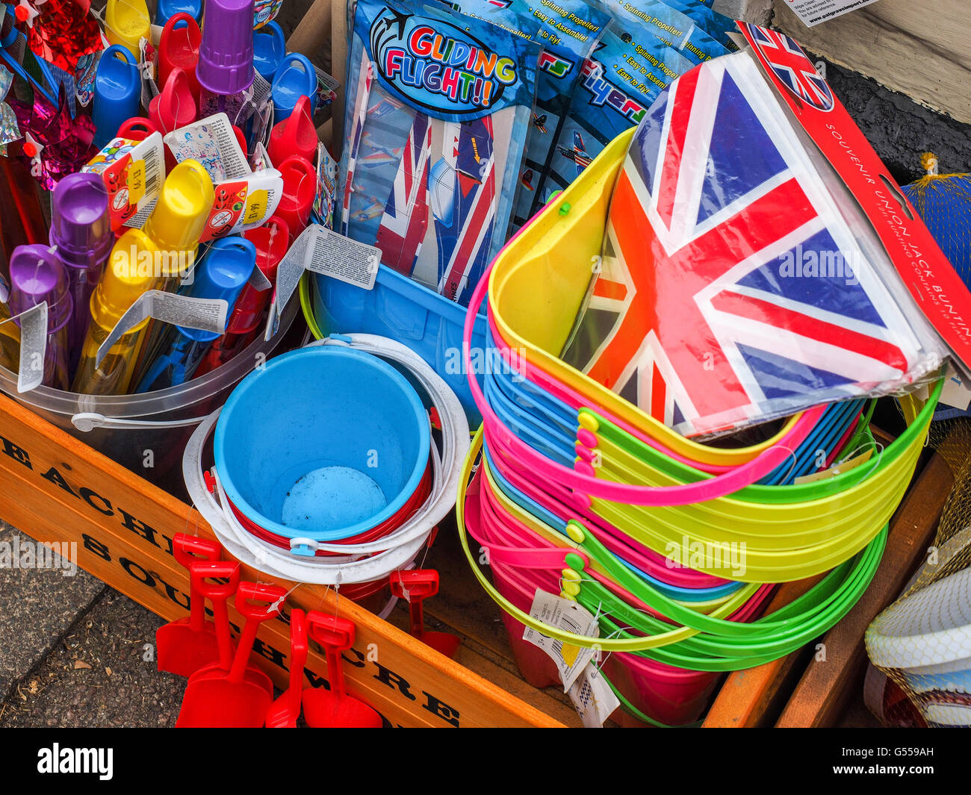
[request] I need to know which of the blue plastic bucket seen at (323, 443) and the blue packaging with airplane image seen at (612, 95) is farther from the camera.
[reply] blue plastic bucket
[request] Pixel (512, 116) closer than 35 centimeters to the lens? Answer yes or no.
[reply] no
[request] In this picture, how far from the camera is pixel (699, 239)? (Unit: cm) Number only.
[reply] 63.6
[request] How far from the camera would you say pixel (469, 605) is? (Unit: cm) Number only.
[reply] 86.1
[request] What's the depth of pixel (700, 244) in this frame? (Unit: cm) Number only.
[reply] 63.6
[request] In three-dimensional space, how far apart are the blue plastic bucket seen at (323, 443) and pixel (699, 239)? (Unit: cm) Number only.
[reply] 31.9
